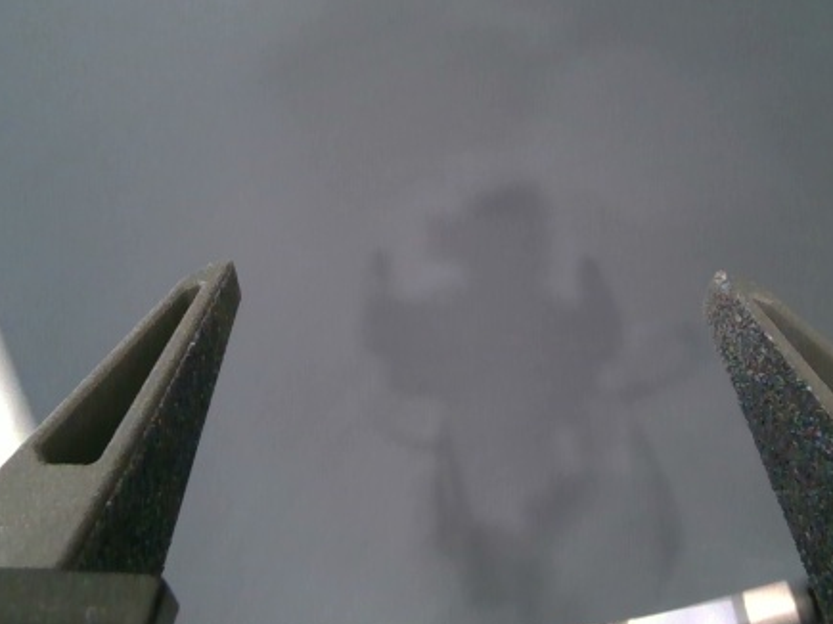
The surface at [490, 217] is 0.000 meters above the work surface.
